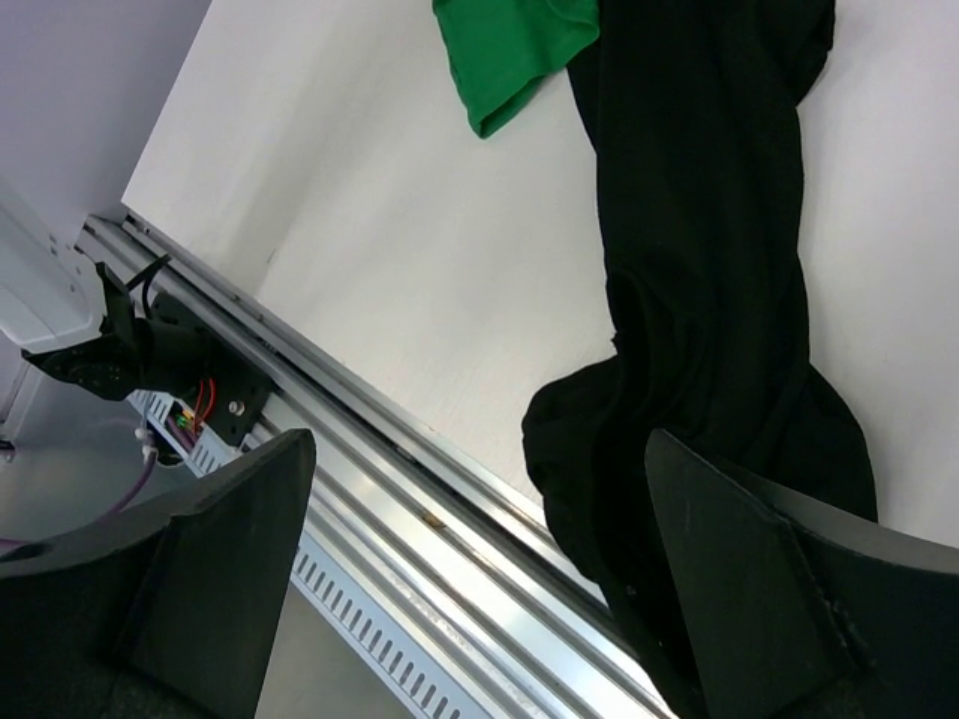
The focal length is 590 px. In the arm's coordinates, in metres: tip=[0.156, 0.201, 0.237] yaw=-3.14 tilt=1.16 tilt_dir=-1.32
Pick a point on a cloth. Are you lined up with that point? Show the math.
Cloth: at (691, 86)
Where the gripper would land if lowered straight down: (673, 473)
Error right in the picture: about 0.035 m
Error up in the picture: about 0.223 m
Picture right, in the arm's axes = (cos(yaw), sin(yaw)) = (cos(-3.14), sin(-3.14)) = (-1.000, -0.002)
Picture up, in the arm's axes = (-sin(yaw), cos(yaw)) = (0.002, -1.000)
Move = error right * picture right + error up * picture up = 0.035 * (-1.000, -0.002) + 0.223 * (0.002, -1.000) = (-0.035, -0.223) m
New position = tip + move = (0.156, 0.201) + (-0.035, -0.223) = (0.121, -0.022) m
Distance to move = sqrt((-0.035)^2 + (-0.223)^2) = 0.226 m
Lined up (within 0.02 m)? 0.226 >= 0.02, so no
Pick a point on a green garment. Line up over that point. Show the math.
Green garment: at (504, 44)
Where the gripper would land if lowered straight down: (673, 473)
Error right in the picture: about -0.088 m
Error up in the picture: about 0.304 m
Picture right, in the arm's axes = (cos(yaw), sin(yaw)) = (cos(-3.14), sin(-3.14)) = (-1.000, -0.002)
Picture up, in the arm's axes = (-sin(yaw), cos(yaw)) = (0.002, -1.000)
Move = error right * picture right + error up * picture up = -0.088 * (-1.000, -0.002) + 0.304 * (0.002, -1.000) = (0.089, -0.304) m
New position = tip + move = (0.156, 0.201) + (0.089, -0.304) = (0.245, -0.103) m
Distance to move = sqrt(0.089^2 + (-0.304)^2) = 0.317 m
Lined up to begin with (within 0.02 m)? 0.317 >= 0.02, so no
